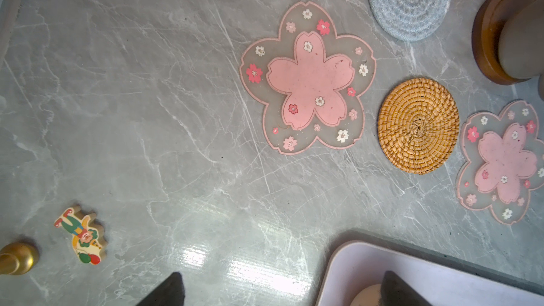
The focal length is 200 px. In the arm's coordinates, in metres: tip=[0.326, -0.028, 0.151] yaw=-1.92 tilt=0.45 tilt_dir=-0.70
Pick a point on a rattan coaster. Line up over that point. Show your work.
Rattan coaster: pixel (418, 122)
Going straight down, the gripper lands at: (264, 210)
Offset right in the picture: about 0.187 m
Offset up in the picture: about 0.096 m
Picture right, in the arm's axes = (cos(yaw), sin(yaw)) = (cos(-1.92), sin(-1.92)) = (-0.342, -0.940)
Picture up, in the arm's axes = (-sin(yaw), cos(yaw)) = (0.940, -0.342)
Move = offset right * picture right + offset up * picture up = 0.187 * (-0.342, -0.940) + 0.096 * (0.940, -0.342) = (0.026, -0.209) m
Target = tip + move = (0.326, -0.028) + (0.026, -0.209) = (0.352, -0.237) m
Length of the move = sqrt(0.026^2 + (-0.209)^2) = 0.211 m
Lined up already (within 0.02 m)? 0.211 >= 0.02, so no
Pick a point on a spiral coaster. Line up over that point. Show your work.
Spiral coaster: pixel (408, 11)
Going straight down, the gripper lands at: (264, 210)
Offset right in the picture: about 0.167 m
Offset up in the picture: about 0.213 m
Picture right, in the arm's axes = (cos(yaw), sin(yaw)) = (cos(-1.92), sin(-1.92)) = (-0.342, -0.940)
Picture up, in the arm's axes = (-sin(yaw), cos(yaw)) = (0.940, -0.342)
Move = offset right * picture right + offset up * picture up = 0.167 * (-0.342, -0.940) + 0.213 * (0.940, -0.342) = (0.143, -0.230) m
Target = tip + move = (0.326, -0.028) + (0.143, -0.230) = (0.469, -0.258) m
Length of the move = sqrt(0.143^2 + (-0.230)^2) = 0.271 m
Lined up already (within 0.02 m)? 0.271 >= 0.02, so no
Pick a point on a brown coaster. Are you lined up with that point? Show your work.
Brown coaster: pixel (509, 1)
Going straight down, the gripper lands at: (264, 210)
Offset right in the picture: about 0.299 m
Offset up in the picture: about 0.233 m
Picture right, in the arm's axes = (cos(yaw), sin(yaw)) = (cos(-1.92), sin(-1.92)) = (-0.342, -0.940)
Picture up, in the arm's axes = (-sin(yaw), cos(yaw)) = (0.940, -0.342)
Move = offset right * picture right + offset up * picture up = 0.299 * (-0.342, -0.940) + 0.233 * (0.940, -0.342) = (0.117, -0.361) m
Target = tip + move = (0.326, -0.028) + (0.117, -0.361) = (0.443, -0.389) m
Length of the move = sqrt(0.117^2 + (-0.361)^2) = 0.379 m
Lined up (within 0.02 m)? 0.379 >= 0.02, so no
